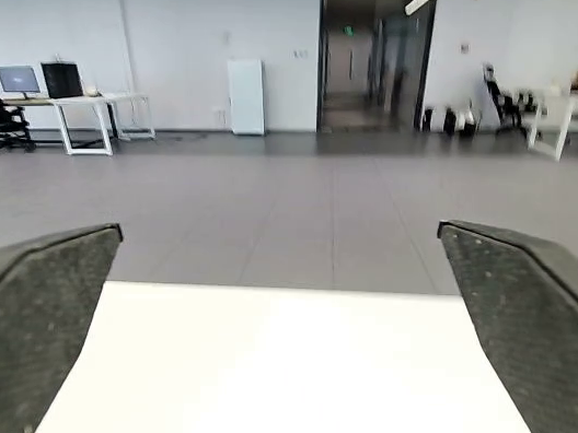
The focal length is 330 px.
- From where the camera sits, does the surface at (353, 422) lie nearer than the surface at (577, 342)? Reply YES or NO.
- NO
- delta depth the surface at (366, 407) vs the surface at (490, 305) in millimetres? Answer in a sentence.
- The surface at (366, 407) sits deeper in the scene than the surface at (490, 305), by 224 mm.
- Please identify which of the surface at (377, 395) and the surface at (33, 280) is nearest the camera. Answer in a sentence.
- Depth-wise, of the surface at (377, 395) and the surface at (33, 280), the nearer is the surface at (33, 280).
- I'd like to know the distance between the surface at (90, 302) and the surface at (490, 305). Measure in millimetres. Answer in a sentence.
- The segment joining the surface at (90, 302) and the surface at (490, 305) has a length of 98 mm.
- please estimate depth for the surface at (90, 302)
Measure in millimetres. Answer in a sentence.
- The camera sees the surface at (90, 302) at a depth of 86 mm.
